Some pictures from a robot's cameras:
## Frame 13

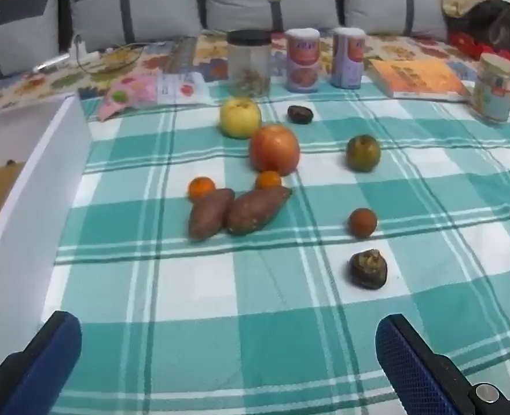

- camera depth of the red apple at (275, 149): 44cm.
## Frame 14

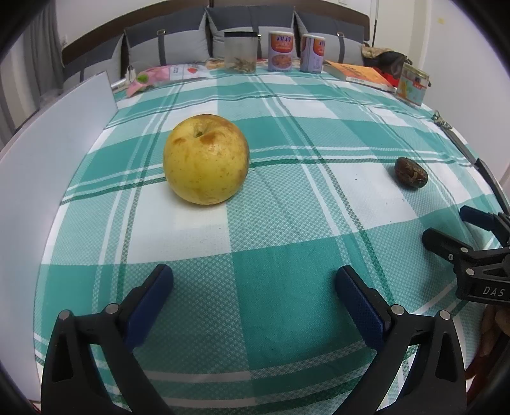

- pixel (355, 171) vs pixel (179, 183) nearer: Pixel (179, 183).
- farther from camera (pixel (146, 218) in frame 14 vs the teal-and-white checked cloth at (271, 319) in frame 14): Pixel (146, 218) in frame 14.
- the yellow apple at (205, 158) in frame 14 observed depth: 11cm.
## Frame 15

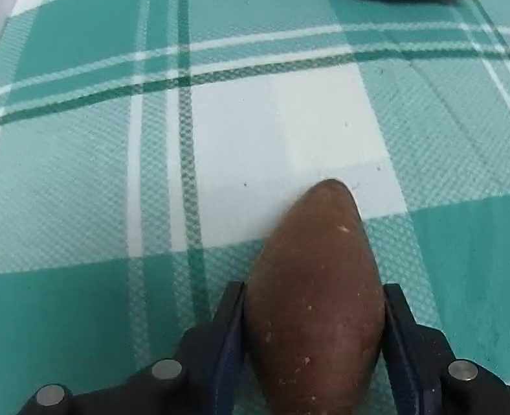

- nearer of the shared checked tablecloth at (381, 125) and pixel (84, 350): Pixel (84, 350).
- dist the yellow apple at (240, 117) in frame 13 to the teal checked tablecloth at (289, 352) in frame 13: 35cm.
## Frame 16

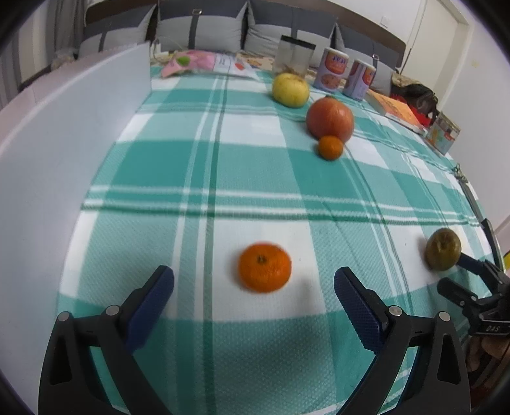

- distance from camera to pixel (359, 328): 7cm.
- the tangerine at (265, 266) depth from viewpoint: 11cm.
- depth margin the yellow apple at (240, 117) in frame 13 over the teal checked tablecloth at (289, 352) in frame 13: 24cm.
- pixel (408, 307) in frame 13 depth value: 31cm.
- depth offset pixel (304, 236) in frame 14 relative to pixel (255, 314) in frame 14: 3cm.
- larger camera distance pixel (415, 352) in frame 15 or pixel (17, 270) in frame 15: Pixel (17, 270) in frame 15.
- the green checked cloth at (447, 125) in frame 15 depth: 16cm.
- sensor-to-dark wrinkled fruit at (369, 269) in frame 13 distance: 32cm.
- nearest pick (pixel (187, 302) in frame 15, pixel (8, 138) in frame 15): Pixel (187, 302) in frame 15.
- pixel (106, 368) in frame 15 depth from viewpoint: 12cm.
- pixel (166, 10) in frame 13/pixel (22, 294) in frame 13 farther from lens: Pixel (166, 10) in frame 13.
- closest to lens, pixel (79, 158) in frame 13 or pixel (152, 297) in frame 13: Pixel (152, 297) in frame 13.
